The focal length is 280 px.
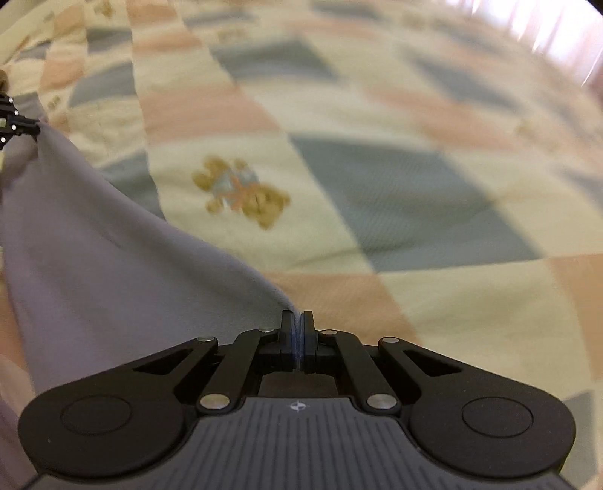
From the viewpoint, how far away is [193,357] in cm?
7.9

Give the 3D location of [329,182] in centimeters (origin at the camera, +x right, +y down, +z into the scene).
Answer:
(2.2, -6.0, 21.5)

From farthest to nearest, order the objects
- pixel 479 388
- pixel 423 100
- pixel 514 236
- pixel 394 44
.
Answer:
pixel 394 44 → pixel 423 100 → pixel 514 236 → pixel 479 388

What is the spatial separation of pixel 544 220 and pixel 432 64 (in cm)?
29.5

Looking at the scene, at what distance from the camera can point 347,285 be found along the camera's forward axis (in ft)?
0.613

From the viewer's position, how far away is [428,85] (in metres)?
0.290

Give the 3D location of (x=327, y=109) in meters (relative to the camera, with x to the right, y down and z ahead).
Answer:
(0.026, -0.148, 0.252)

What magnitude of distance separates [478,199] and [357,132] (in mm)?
123

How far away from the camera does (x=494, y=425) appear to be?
0.043m

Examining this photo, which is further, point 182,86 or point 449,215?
point 182,86

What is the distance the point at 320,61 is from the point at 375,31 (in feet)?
0.580

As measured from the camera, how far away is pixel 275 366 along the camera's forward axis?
96mm

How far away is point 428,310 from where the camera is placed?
0.577 ft

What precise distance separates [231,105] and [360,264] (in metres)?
0.212

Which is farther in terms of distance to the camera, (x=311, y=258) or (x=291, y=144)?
(x=291, y=144)

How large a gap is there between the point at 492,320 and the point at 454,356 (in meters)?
0.040

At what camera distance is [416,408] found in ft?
0.178

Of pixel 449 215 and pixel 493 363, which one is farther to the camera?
pixel 449 215

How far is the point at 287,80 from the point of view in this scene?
0.282 meters

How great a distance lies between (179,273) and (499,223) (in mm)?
242

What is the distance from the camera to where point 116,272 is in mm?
159

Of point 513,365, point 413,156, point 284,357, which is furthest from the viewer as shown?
point 413,156

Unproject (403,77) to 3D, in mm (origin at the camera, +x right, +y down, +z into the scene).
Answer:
(131, -235, 294)
